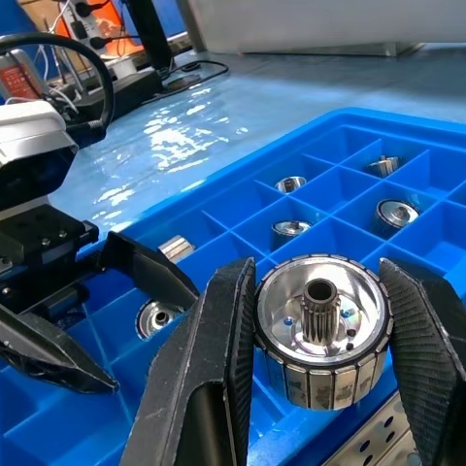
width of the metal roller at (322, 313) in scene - 3.0 centimetres
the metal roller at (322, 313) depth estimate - 8.1 centimetres
